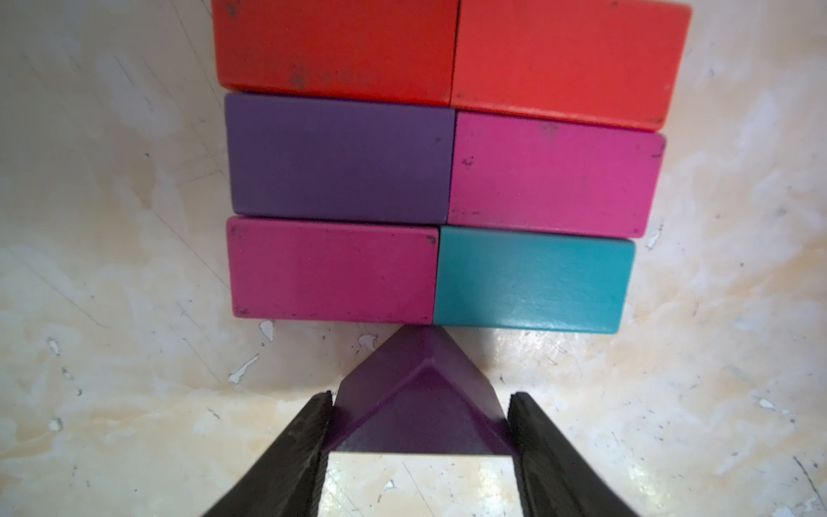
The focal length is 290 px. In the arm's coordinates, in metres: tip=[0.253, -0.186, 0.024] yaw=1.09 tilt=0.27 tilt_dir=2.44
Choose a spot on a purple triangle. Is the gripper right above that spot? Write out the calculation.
Purple triangle: at (416, 380)
Going straight down, the gripper lands at: (416, 411)
Error right in the image ≈ -0.001 m
Error up in the image ≈ 0.022 m
Image right, in the arm's axes = (cos(yaw), sin(yaw)) = (cos(1.09), sin(1.09)) = (0.462, 0.887)
Image up, in the arm's axes = (-sin(yaw), cos(yaw)) = (-0.887, 0.462)
Move = error right * image right + error up * image up = -0.001 * (0.462, 0.887) + 0.022 * (-0.887, 0.462) = (-0.020, 0.009) m
New position = tip + move = (0.253, -0.186) + (-0.020, 0.009) = (0.233, -0.177) m
Distance to move = sqrt((-0.020)^2 + 0.009^2) = 0.022 m
Lined up (within 0.02 m)? 0.022 >= 0.02, so no
